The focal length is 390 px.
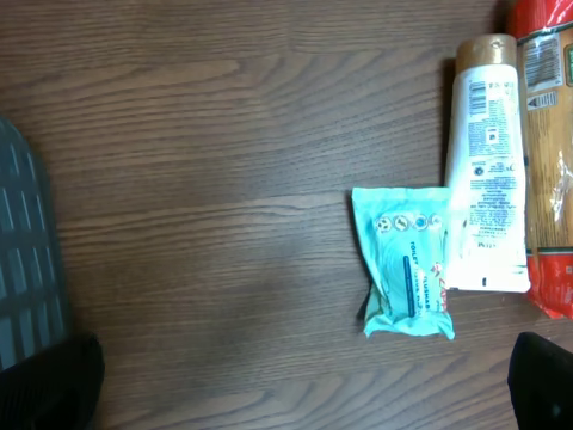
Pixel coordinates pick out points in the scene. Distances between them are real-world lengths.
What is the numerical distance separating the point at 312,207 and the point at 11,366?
0.23 m

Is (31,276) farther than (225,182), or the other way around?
(225,182)

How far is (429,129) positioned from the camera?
13.71 inches

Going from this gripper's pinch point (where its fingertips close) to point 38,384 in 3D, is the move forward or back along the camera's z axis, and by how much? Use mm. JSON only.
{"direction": "back", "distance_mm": 18}

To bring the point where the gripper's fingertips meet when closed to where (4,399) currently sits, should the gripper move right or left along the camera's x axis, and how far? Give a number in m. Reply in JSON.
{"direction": "left", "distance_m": 0.052}

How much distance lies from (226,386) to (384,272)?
0.17 metres

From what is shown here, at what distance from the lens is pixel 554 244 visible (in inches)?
11.94

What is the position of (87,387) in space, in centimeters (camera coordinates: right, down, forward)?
(-4.7, 4.1, 9.2)

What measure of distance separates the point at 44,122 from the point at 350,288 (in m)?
0.29

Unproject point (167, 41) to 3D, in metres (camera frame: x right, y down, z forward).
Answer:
(-0.101, -0.148, 0.332)

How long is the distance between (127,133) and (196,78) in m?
0.07

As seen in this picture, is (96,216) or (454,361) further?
(454,361)

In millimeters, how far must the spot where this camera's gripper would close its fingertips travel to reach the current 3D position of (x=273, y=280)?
240

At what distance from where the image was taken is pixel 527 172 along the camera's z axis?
0.31 metres

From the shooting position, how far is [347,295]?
1.110 feet

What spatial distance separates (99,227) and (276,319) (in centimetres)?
16.6

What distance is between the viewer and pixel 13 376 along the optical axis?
0.240 feet

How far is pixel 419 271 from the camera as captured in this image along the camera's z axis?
31.4cm

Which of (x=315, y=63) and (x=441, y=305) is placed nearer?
(x=441, y=305)

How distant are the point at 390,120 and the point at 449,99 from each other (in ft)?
0.20

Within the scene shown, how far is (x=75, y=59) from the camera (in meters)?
0.33

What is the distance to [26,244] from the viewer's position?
26.0cm

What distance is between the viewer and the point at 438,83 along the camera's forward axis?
1.150 ft

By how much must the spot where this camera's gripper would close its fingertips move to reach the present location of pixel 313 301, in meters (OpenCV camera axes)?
(0.021, 0.041, 0.241)

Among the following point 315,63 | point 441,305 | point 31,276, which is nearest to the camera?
point 31,276

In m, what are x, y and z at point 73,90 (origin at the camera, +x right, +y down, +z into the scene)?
(-0.176, -0.103, 0.325)

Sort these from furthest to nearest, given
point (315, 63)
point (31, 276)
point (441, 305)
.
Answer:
point (315, 63), point (441, 305), point (31, 276)
